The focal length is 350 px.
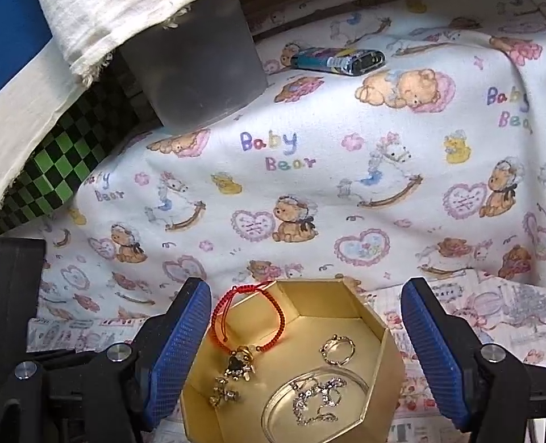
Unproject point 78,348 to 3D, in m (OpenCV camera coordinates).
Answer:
(-0.204, 0.135, 0.306)

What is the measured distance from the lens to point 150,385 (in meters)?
0.07

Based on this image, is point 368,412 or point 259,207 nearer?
point 368,412

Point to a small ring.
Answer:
(338, 348)

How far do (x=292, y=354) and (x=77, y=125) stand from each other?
22.8 cm

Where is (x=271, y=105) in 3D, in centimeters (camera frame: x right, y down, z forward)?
(-0.2, -6.2, 18.0)

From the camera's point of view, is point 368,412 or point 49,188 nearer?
point 368,412

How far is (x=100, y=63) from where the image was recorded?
115 mm

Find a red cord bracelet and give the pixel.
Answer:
(249, 313)

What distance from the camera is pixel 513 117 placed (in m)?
0.15

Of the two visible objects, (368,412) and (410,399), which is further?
(410,399)

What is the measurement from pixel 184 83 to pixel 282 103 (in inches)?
2.39

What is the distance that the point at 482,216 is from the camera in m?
0.18

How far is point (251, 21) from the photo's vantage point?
0.25m

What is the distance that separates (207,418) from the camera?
7.33 inches

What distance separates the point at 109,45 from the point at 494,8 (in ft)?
0.83

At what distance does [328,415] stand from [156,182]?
17.2 centimetres

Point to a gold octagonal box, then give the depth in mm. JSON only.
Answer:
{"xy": [380, 410], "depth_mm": 140}

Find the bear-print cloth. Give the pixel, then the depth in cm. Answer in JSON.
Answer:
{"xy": [420, 161], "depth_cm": 16.8}

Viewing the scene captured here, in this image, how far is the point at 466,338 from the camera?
0.252 feet

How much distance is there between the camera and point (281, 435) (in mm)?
171

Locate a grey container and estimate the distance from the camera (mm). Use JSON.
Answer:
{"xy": [199, 70], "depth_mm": 183}

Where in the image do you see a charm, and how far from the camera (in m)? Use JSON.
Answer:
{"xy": [234, 372], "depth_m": 0.216}
